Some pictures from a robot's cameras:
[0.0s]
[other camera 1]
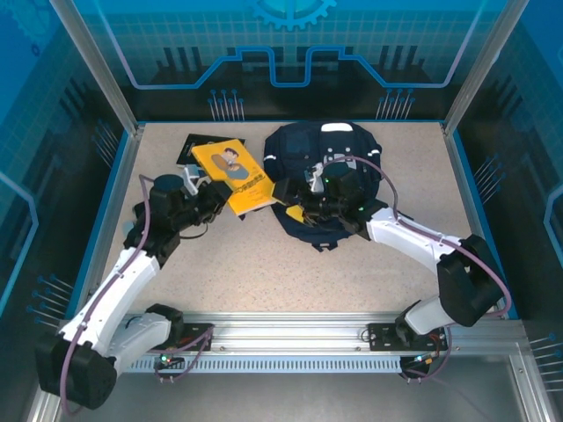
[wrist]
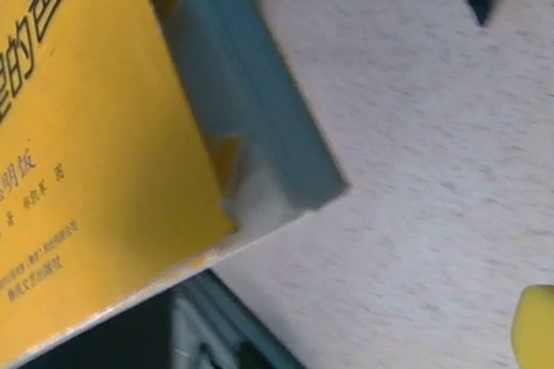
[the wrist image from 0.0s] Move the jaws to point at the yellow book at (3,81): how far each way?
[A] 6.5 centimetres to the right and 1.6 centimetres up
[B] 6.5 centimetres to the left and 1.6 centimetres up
B
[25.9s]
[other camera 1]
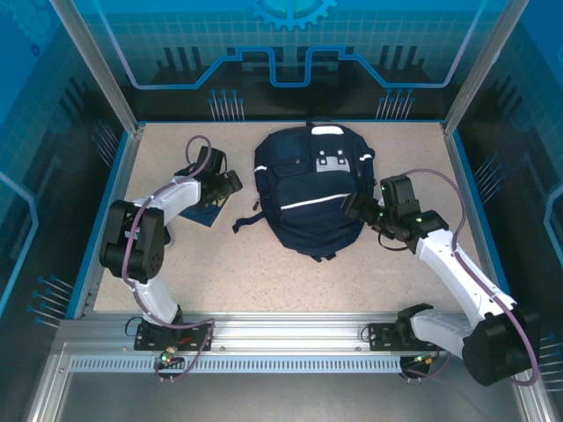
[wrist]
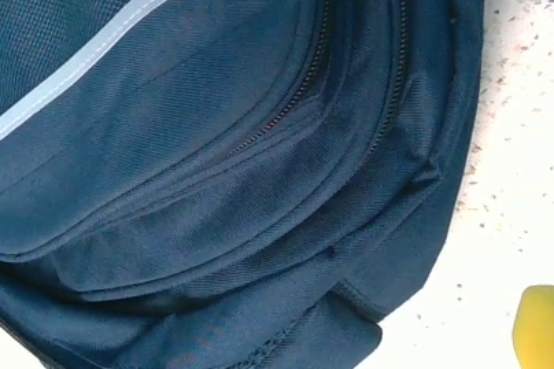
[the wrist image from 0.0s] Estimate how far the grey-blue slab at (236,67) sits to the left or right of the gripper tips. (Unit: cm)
0.2 centimetres to the left
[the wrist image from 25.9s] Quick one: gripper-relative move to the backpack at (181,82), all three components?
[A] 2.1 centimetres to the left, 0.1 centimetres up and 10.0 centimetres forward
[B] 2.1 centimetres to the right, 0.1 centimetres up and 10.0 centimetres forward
A
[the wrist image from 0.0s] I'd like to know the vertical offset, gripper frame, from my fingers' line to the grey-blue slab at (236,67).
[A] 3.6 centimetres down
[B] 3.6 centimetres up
B
